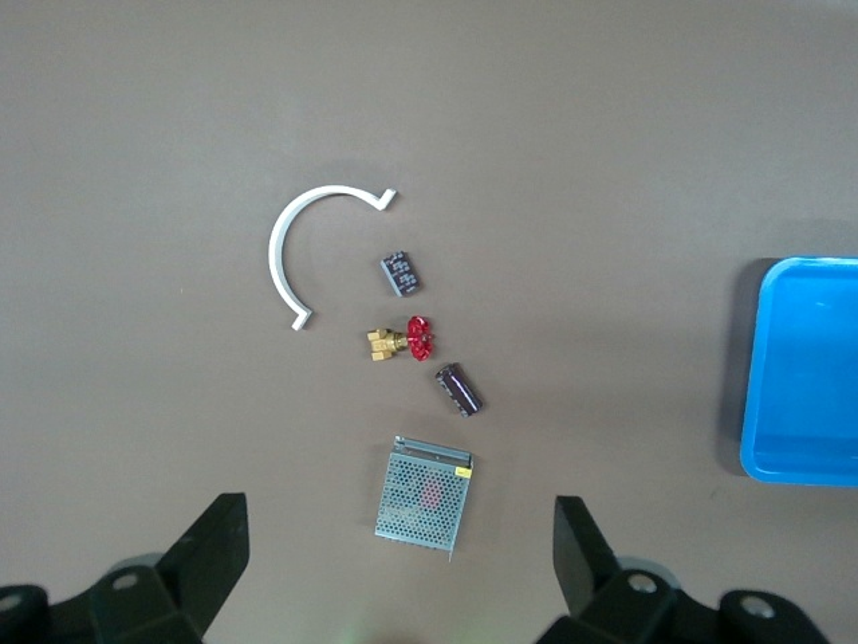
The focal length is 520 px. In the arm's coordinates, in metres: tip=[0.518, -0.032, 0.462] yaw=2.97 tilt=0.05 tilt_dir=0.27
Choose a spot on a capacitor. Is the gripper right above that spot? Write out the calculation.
Capacitor: pixel (460, 391)
Where the gripper would land: (443, 336)
Offset right in the image ≈ 0.020 m
Offset up in the image ≈ -0.062 m
Image right, in the arm's axes = (cos(yaw), sin(yaw)) = (cos(2.97), sin(2.97)) = (-0.985, 0.171)
Image up, in the arm's axes = (-sin(yaw), cos(yaw)) = (-0.171, -0.985)
Move = offset right × image right + offset up × image up = 0.020 × (-0.985, 0.171) + (-0.062) × (-0.171, -0.985) = (-0.009, 0.064) m
Goal = tip + move = (0.518, -0.032) + (-0.009, 0.064) = (0.509, 0.032) m
Length of the move = √((-0.009)² + 0.064²) = 0.065 m
Lined up (within 0.02 m)? 0.065 ≥ 0.02, so no
